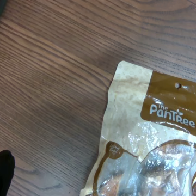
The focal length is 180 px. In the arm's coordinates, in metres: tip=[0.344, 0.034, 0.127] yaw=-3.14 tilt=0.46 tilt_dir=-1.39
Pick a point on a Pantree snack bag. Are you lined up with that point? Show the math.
Pantree snack bag: at (174, 109)
Going straight down, the gripper lands at: (112, 125)
Offset right in the image ~ 0.071 m
Offset up in the image ~ 0.022 m
Image right, in the arm's axes = (cos(yaw), sin(yaw)) = (cos(-3.14), sin(-3.14)) = (-1.000, -0.002)
Image up, in the arm's axes = (-sin(yaw), cos(yaw)) = (0.002, -1.000)
Move = offset right * image right + offset up * image up = 0.071 * (-1.000, -0.002) + 0.022 * (0.002, -1.000) = (-0.071, -0.022) m
Target = tip + move = (0.344, 0.034) + (-0.071, -0.022) = (0.273, 0.012) m
Distance to move = sqrt((-0.071)**2 + (-0.022)**2) = 0.074 m
Lined up (within 0.02 m)? 0.074 >= 0.02, so no
